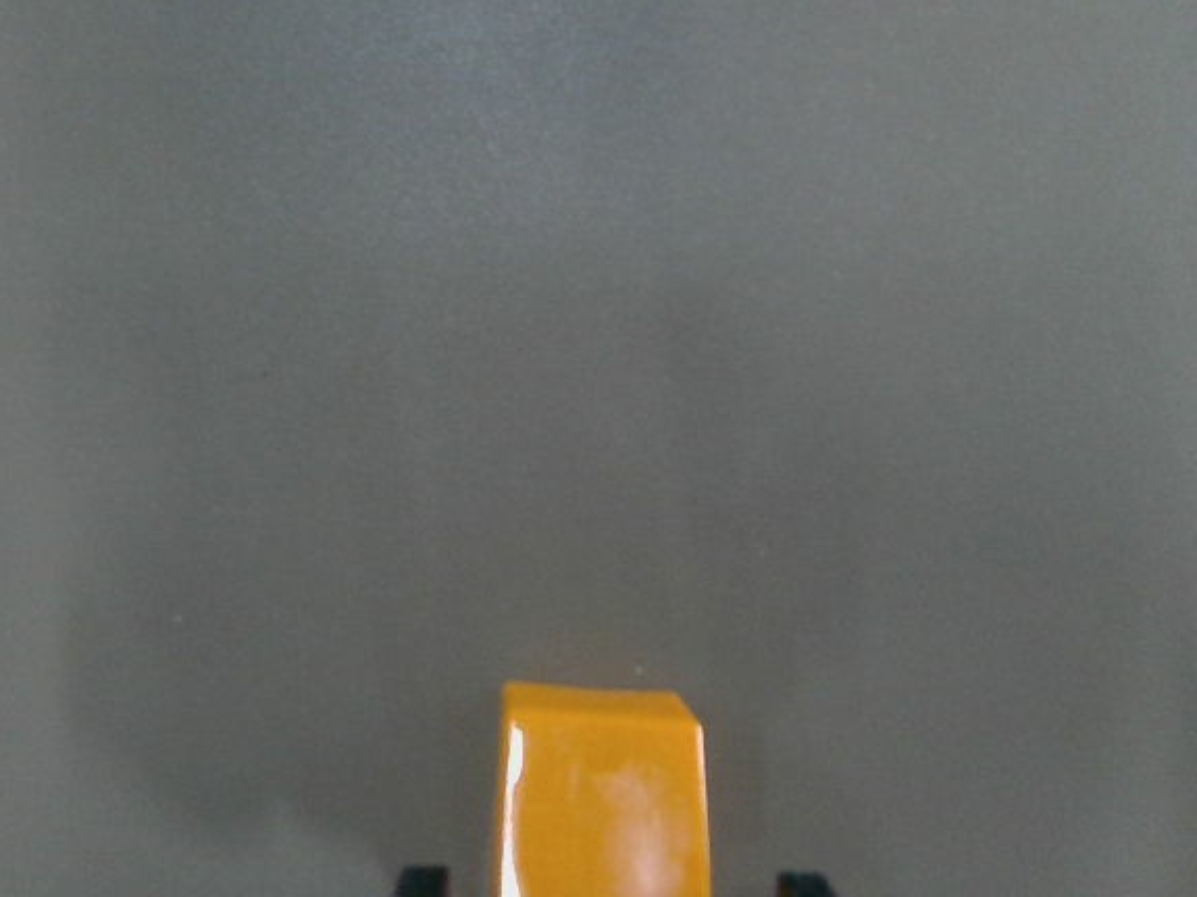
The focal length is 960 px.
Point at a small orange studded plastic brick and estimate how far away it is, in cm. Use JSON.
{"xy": [602, 804], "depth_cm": 14.5}
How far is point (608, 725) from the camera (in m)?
0.15
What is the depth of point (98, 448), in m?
0.17
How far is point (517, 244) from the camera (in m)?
0.17
